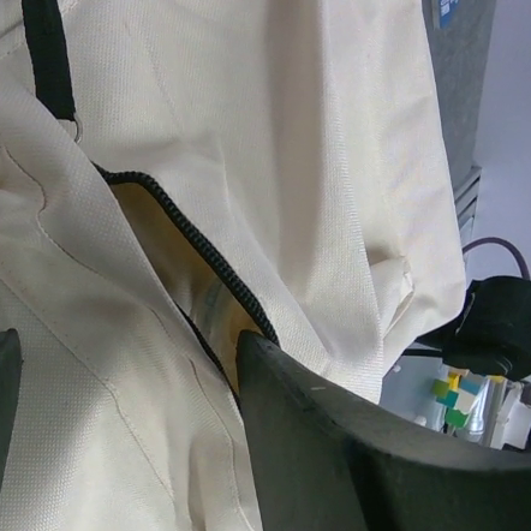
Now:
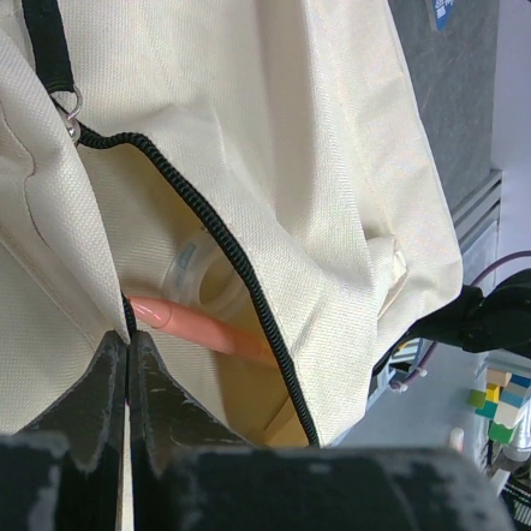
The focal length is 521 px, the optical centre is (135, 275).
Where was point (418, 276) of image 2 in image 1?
[423, 295]
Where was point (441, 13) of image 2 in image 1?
[445, 11]
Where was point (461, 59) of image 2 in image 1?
[457, 57]
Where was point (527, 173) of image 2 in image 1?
[506, 172]
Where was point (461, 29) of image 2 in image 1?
[460, 26]
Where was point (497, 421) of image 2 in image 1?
[456, 407]
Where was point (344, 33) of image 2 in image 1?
[379, 47]
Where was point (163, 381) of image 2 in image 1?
on the gripper
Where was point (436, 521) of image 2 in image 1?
on the gripper
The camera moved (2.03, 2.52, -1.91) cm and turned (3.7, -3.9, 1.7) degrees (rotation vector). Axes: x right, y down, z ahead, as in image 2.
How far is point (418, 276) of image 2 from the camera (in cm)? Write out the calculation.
In image 1: (423, 295)
Lens distortion: small
Without the rotation = (423, 295) rotated by (-3.7, 3.9, -1.7) degrees = (474, 321)
Parallax in x = 474 - 418 = 56 px
Pixels from centre = 474 - 135 = 339 px
Depth = (focal length * move right - pixels from centre * move ahead) / parallax = (521 * 2.03 - 339 * (-1.91)) / 56 = (1057.63 - (-647.49)) / 56 = 1705.12 / 56 = 30.4 cm
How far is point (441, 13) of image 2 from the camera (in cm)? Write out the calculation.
In image 1: (445, 11)
Lens distortion: small
Without the rotation = (445, 11) rotated by (-3.7, 3.9, -1.7) degrees = (477, 32)
Parallax in x = 477 - 441 = 36 px
Pixels from centre = 477 - 135 = 342 px
Depth = (focal length * move right - pixels from centre * move ahead) / parallax = (521 * 2.03 - 342 * (-1.91)) / 36 = (1057.63 - (-653.22)) / 36 = 1710.85 / 36 = 47.5 cm
